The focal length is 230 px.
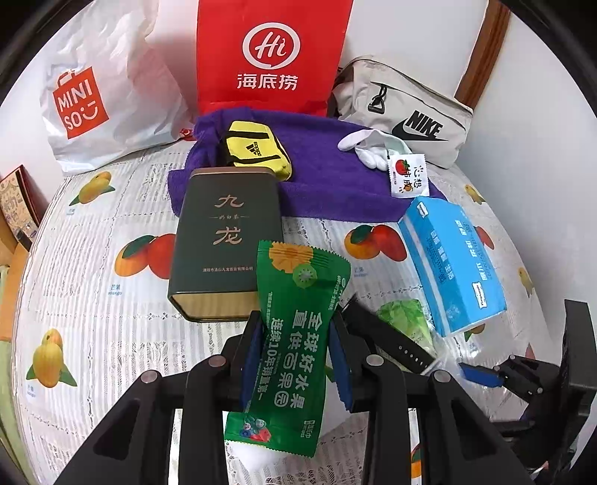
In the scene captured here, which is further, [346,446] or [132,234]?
[132,234]

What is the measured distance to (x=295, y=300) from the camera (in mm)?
109

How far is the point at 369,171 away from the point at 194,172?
26.0 centimetres

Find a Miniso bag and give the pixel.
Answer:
(97, 93)

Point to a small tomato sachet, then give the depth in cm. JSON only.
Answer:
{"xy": [406, 175], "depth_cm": 28.2}

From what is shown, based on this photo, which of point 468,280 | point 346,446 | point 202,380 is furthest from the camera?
point 468,280

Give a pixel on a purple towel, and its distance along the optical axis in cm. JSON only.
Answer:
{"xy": [328, 179], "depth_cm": 29.1}

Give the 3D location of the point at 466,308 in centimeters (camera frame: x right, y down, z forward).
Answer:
(15.7, 4.5, 16.2)

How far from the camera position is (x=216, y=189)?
0.555 feet

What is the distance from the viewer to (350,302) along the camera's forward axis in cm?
19.2

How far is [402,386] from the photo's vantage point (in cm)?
6.3

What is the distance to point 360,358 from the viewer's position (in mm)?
82

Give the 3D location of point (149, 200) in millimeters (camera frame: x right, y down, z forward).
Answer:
(-175, -71, 231)

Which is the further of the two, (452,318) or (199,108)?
(199,108)

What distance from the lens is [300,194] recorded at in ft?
0.74

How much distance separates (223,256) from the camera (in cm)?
13.9

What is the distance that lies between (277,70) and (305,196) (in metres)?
0.23

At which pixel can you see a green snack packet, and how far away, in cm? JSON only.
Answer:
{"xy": [294, 335], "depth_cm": 10.6}

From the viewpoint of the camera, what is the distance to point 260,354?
102mm

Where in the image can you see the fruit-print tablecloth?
(93, 317)

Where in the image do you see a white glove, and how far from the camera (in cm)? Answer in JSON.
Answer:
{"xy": [368, 149], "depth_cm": 32.3}

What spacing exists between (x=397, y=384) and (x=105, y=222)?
30.8 centimetres

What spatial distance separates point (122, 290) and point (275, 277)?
166 mm
